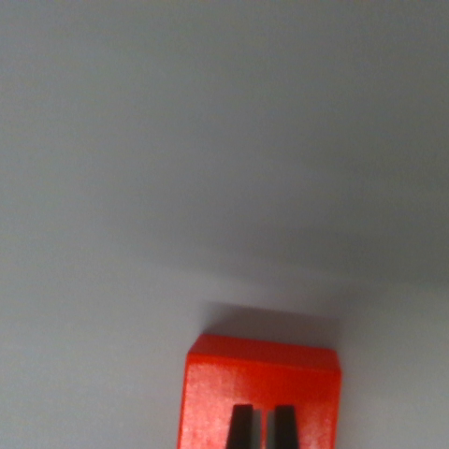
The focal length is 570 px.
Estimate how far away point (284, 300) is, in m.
0.179
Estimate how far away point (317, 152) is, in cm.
17.5
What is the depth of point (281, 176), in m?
0.176
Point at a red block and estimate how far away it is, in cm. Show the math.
Pixel: (229, 371)
Opposite edges: (184, 390), (337, 404)
Span in pixels = sqrt((337 - 184)^2 + (404 - 390)^2) = 154 px
True span ≈ 4.3 cm
Distance from the camera = focal length * true span / span in pixels = 570 * 4.3 / 154 = 15.9 cm
